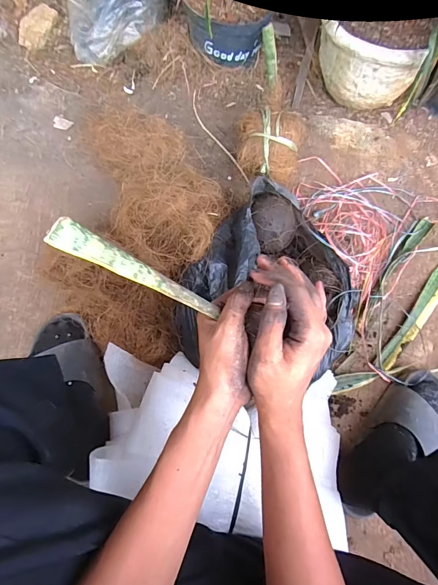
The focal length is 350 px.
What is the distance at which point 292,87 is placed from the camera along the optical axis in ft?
2.322

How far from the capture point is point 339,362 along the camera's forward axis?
23.09 inches

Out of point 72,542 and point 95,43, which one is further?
point 95,43

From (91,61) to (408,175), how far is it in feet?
2.210

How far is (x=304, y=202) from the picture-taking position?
0.649 metres

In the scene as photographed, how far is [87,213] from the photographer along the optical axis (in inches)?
25.61

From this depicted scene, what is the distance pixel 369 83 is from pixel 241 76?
242mm

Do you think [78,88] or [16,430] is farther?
[78,88]

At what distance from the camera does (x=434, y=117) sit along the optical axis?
70.8cm

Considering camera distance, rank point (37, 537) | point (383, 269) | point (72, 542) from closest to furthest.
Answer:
point (37, 537) → point (72, 542) → point (383, 269)

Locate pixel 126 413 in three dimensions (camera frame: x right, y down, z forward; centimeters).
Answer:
(-13.4, 17.4, 50.4)

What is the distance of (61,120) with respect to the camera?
0.684 metres

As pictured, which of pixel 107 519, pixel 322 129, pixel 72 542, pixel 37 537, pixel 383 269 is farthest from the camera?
pixel 322 129

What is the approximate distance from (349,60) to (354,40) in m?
0.039

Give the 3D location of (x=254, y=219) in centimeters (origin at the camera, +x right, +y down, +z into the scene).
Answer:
(5.6, -11.5, 54.7)

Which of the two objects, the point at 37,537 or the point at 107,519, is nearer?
the point at 37,537

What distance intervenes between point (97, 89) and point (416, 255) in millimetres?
703

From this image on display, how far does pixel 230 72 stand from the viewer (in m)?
0.688

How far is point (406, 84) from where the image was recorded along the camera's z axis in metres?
0.623

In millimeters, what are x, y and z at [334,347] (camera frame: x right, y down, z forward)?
(181, 86, 545)

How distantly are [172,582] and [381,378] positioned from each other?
1.475 feet

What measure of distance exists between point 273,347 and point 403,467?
0.310m

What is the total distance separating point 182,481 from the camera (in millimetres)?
284
